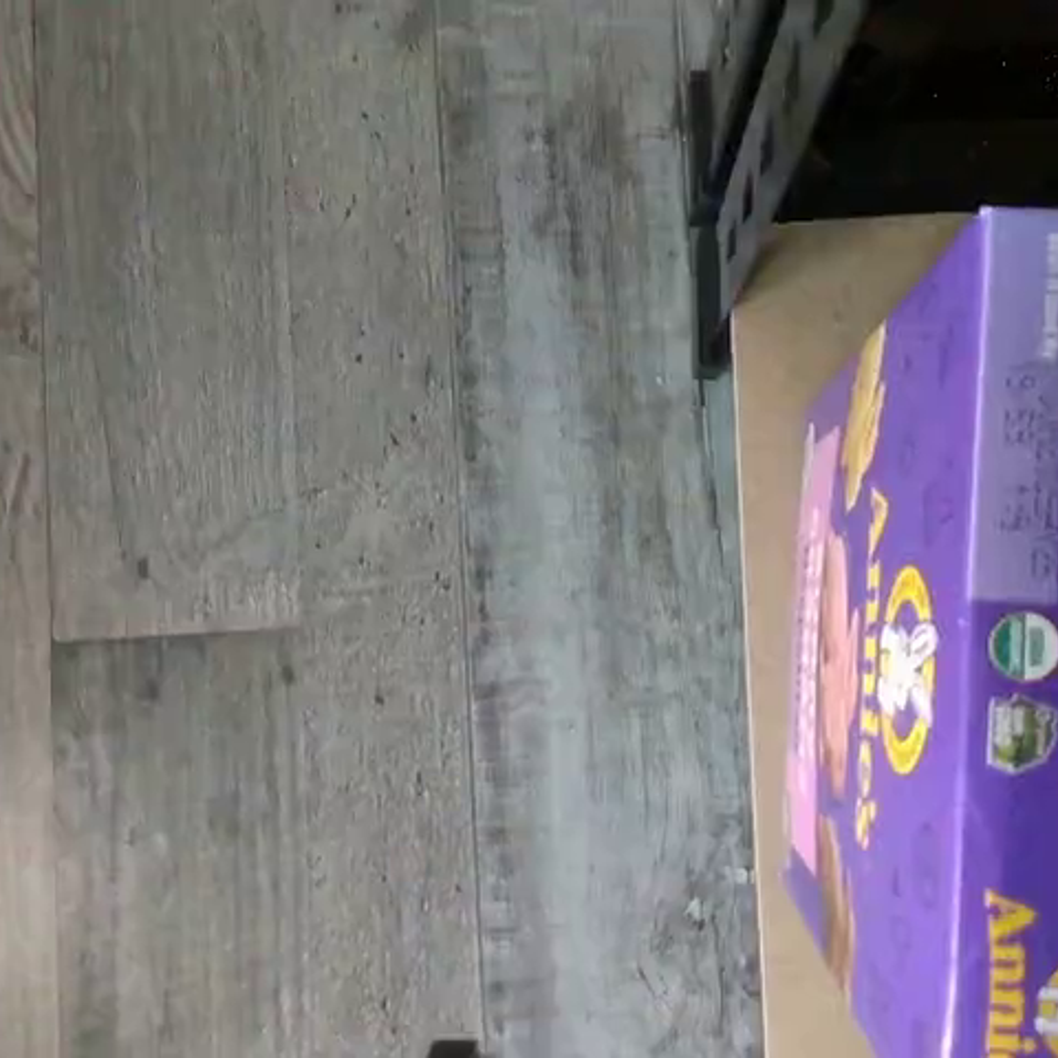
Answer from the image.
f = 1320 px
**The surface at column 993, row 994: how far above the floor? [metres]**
Approx. 0.273 metres

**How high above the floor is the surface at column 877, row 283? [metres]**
Approx. 0.075 metres

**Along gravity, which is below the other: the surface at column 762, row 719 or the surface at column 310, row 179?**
The surface at column 310, row 179

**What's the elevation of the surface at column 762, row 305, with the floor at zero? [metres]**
Approx. 0.074 metres

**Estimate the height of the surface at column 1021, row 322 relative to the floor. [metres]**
Approx. 0.275 metres

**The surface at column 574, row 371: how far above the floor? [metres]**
Approx. 0.000 metres

